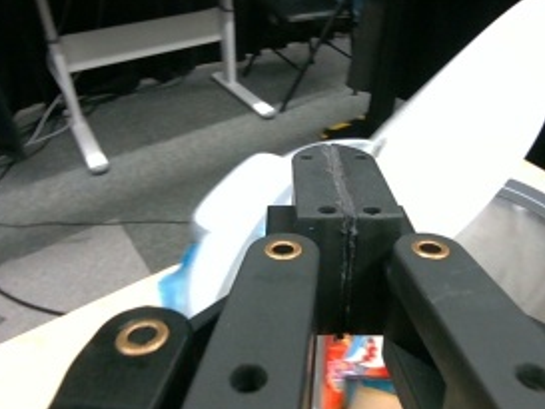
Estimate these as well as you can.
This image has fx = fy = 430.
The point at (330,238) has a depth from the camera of 0.087 m.
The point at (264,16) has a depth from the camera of 2.306 m.
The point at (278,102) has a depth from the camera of 2.147 m.
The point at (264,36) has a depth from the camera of 2.383 m.
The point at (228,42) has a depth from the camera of 2.106 m.
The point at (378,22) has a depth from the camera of 1.583 m.
